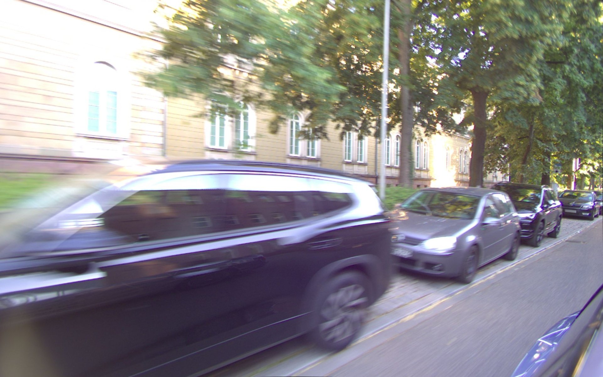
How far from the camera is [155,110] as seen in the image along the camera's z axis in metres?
16.0

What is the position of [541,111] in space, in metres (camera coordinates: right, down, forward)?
(14.59, -4.24, 18.61)

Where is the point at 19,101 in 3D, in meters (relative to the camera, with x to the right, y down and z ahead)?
(-11.22, -3.24, 12.60)

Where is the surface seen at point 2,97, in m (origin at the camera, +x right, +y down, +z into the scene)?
(-11.58, -3.30, 12.25)

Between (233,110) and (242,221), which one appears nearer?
(242,221)

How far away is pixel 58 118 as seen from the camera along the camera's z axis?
13.4 metres

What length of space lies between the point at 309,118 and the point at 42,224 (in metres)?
11.2

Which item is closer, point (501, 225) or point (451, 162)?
point (501, 225)

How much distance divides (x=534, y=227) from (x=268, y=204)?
8.07 metres

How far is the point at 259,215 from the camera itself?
3610 millimetres

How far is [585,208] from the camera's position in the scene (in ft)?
51.0

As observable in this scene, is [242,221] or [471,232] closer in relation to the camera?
[242,221]

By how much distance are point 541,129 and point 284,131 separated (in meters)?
20.7

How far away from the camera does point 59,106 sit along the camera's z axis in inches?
529

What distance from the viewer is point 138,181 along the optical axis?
192 centimetres

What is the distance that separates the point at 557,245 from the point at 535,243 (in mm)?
909

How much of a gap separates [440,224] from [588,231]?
1072 centimetres

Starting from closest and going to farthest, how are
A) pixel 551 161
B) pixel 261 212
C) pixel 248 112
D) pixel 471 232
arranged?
1. pixel 261 212
2. pixel 471 232
3. pixel 248 112
4. pixel 551 161

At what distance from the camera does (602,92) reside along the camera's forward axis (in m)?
11.6

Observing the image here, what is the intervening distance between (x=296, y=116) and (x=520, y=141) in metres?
23.4

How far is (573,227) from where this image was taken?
12066 millimetres

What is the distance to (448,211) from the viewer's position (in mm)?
5687

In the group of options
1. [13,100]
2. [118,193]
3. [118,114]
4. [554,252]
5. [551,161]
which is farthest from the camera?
[551,161]
